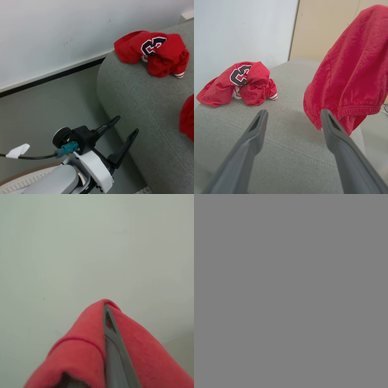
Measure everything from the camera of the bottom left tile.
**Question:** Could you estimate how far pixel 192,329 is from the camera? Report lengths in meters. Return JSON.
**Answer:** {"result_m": 0.857}

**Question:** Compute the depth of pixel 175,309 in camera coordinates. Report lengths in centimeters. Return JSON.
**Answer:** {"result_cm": 82.8}

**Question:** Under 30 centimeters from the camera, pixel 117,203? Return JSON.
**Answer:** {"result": false}

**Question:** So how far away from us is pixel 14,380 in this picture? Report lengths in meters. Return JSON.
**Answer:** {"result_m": 0.635}

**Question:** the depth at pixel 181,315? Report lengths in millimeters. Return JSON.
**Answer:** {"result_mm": 839}

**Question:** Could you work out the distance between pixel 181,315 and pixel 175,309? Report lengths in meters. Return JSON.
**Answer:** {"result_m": 0.059}

